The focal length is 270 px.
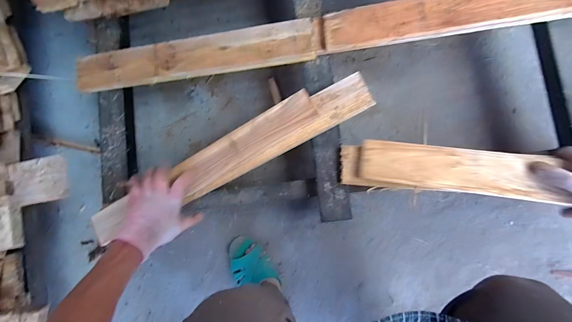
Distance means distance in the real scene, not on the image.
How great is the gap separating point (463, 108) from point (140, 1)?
76.2cm

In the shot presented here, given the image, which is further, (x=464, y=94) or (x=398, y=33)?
(x=464, y=94)

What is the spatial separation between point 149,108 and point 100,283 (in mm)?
482

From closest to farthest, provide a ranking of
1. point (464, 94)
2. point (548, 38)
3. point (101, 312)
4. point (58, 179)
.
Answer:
point (101, 312) → point (58, 179) → point (548, 38) → point (464, 94)

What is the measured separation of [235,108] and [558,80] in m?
0.66

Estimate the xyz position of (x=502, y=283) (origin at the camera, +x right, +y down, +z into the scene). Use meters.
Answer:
(0.250, 0.142, 0.313)

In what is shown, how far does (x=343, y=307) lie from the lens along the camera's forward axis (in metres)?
0.61

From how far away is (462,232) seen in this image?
595 millimetres

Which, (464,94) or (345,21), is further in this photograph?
(464,94)

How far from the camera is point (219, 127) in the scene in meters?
0.69

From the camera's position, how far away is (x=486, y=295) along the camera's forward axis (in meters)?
0.32

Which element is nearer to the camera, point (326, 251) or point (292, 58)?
point (292, 58)

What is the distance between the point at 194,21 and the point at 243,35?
0.29 meters

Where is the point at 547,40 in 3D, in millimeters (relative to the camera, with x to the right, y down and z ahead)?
(489, -225, 504)

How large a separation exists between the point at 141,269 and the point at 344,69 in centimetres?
71.4

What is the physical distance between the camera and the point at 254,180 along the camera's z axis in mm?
654

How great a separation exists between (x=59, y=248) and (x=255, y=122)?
62.5 cm

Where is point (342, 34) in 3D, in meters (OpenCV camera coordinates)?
(0.109, -0.242, 0.516)

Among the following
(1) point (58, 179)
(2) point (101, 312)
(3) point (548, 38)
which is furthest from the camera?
(3) point (548, 38)

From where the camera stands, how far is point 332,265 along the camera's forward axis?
2.049 feet

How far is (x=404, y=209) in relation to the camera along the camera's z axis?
0.61m

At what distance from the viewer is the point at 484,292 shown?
32.1 centimetres

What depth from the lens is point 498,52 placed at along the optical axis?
24.58 inches
